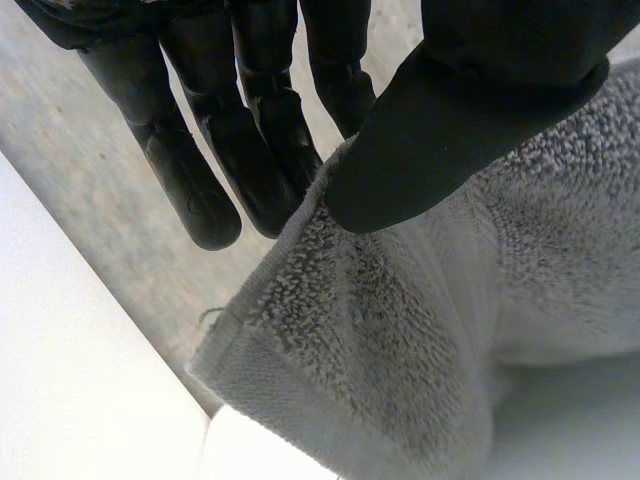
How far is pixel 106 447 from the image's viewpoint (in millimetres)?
446

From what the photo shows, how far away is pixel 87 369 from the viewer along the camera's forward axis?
0.499 metres

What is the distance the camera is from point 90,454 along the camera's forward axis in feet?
1.381

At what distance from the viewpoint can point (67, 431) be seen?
41.3cm

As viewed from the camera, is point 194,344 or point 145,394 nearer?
point 145,394

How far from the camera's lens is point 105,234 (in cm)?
65.8

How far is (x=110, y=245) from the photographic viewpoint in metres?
0.661

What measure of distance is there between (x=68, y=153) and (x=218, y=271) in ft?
1.010

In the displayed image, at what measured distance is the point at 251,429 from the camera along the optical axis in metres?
0.587

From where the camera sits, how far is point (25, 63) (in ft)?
1.983

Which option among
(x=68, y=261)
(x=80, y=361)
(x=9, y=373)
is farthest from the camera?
(x=68, y=261)

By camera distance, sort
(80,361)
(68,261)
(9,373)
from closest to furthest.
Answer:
(9,373), (80,361), (68,261)

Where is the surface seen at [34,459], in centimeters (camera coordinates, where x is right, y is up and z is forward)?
(-26.7, -20.2, 36.4)

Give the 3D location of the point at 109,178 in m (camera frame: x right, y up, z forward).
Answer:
(-0.351, 0.108, 0.647)

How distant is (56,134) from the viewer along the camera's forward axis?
2.053ft

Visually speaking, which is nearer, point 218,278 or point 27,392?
point 27,392

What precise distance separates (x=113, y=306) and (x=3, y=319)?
0.722 feet

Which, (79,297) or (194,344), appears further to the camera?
(194,344)

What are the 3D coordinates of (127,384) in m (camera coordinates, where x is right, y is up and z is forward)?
(-0.275, -0.201, 0.553)

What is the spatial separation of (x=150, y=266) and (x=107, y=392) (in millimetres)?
230

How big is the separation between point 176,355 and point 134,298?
12.6 cm

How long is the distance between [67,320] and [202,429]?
0.287 metres

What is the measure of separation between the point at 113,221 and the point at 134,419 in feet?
1.052
